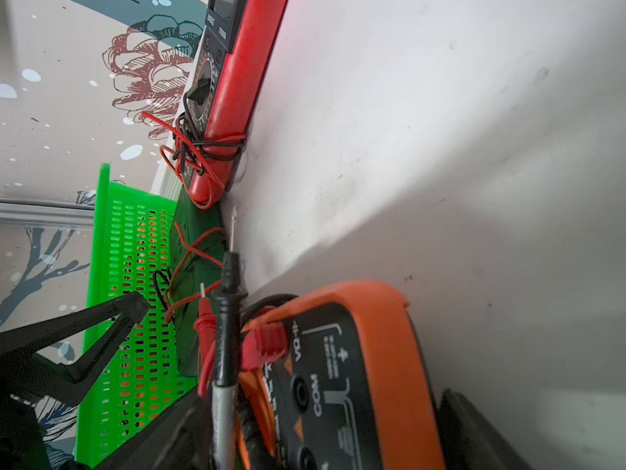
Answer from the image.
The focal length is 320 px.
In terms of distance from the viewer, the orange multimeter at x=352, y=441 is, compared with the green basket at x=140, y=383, closer.
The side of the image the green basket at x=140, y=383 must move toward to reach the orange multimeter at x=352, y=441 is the right.
